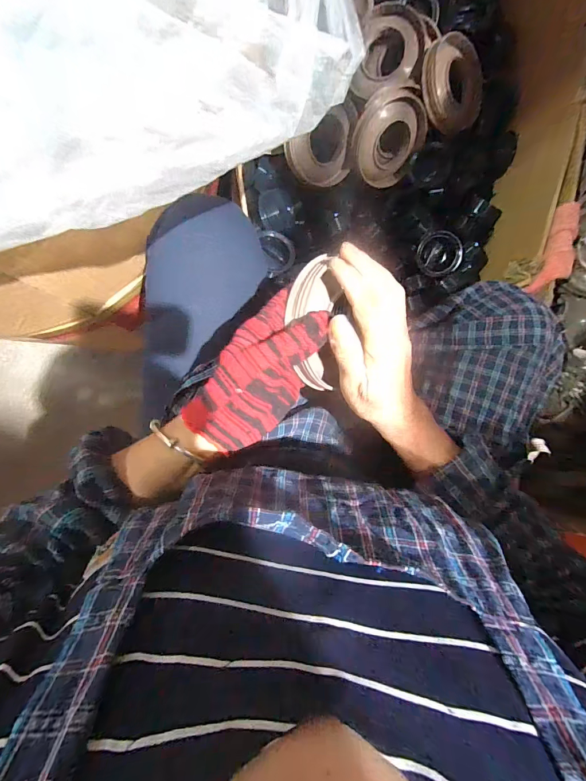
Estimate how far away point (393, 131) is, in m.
0.528
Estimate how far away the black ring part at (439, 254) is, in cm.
56.7
